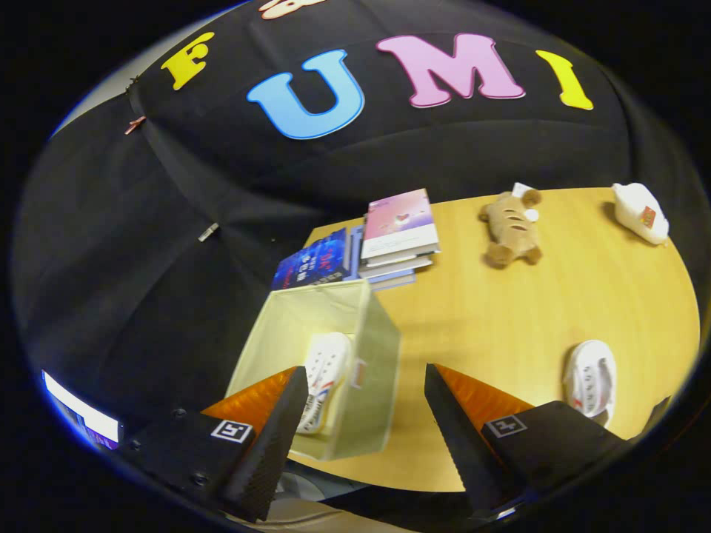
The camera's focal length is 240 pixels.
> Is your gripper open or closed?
It is open.
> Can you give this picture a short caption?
A gripper reaches over a table of shoes, books and a plush toy.
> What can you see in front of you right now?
I see a wooden table with a pale box holding a white shoe, another white shoe, some books, a brown plush toy and a white object, with colourful letters on a black cloth behind.
> Is the separation between the storage box at 360,370 and the camera under 50 centimetres? Reply YES or NO.
YES
> closer one? the spot at pixel 555,221 / the spot at pixel 158,252
Reply in plain English.
Looking at the spot at pixel 555,221 and the spot at pixel 158,252, what sits nearer the lens is the spot at pixel 555,221.
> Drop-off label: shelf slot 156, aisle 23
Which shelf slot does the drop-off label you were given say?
The label says shelf slot 156.
> Which object, the spot at pixel 364,339 or the spot at pixel 199,289, has more distance to the camera? Reply in plain English.
From the camera's viewpoint, the farther of the spot at pixel 364,339 and the spot at pixel 199,289 is the spot at pixel 199,289.
> How much distance separates the camera from the plush bear at 510,229? Reply in plain English.
Relative to the camera, the plush bear at 510,229 sits at a depth of 40.9 centimetres.
